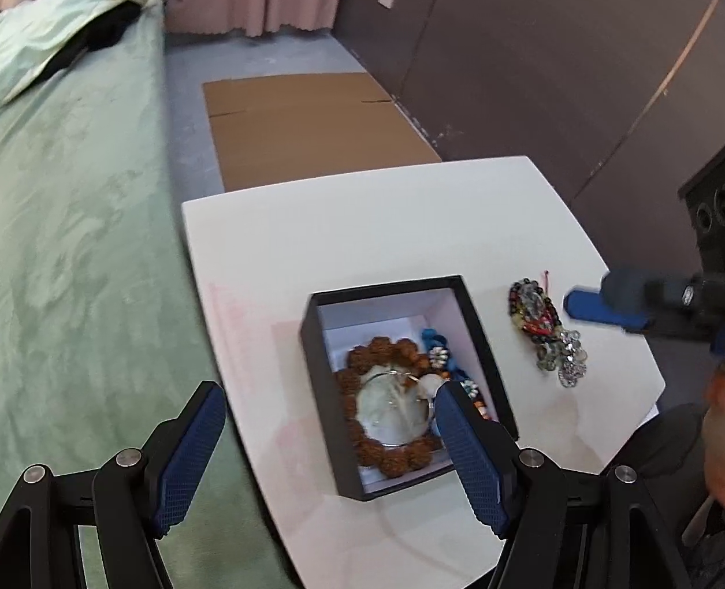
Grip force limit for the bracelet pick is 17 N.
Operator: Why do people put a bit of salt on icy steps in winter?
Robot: Salt lowers the freezing point of water, so the ice melts.
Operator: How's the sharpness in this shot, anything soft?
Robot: It's a bit soft overall, and the beads lack fine detail.
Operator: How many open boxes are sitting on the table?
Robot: There is one open box on the table.
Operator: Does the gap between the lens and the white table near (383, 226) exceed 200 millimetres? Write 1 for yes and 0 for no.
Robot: 1
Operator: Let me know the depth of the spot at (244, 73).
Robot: Its depth is about 1131 millimetres.
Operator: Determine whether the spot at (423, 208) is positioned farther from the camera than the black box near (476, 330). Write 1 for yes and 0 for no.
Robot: 1
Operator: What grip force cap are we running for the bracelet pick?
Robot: 17 N
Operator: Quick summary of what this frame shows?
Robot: A gripper's jaws with blue pads reach over a white table holding an open box of beaded bracelets, with more beads lying beside it and a green-covered surface to the left.
